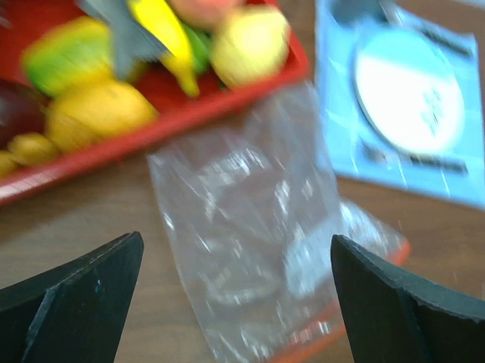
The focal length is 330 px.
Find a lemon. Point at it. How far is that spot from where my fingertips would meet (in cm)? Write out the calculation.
Where the fingertips would meet: pixel (235, 242), depth ≈ 14.8 cm
Lemon: pixel (248, 40), depth ≈ 31.2 cm
Forward = object depth - fingertip depth = 31.2 - 14.8 = 16.4 cm
Right of the fingertips ≈ 0.3 cm
Down from the fingertips ≈ -16.7 cm
Distance = sqrt(forward^2 + right^2 + down^2) = sqrt(16.4^2 + 0.3^2 + (-16.7)^2) = 23.4 cm
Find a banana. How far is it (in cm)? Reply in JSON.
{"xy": [169, 28], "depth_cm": 29.6}
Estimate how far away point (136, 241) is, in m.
0.141
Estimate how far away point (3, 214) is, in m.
0.294
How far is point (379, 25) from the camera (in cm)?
50.2
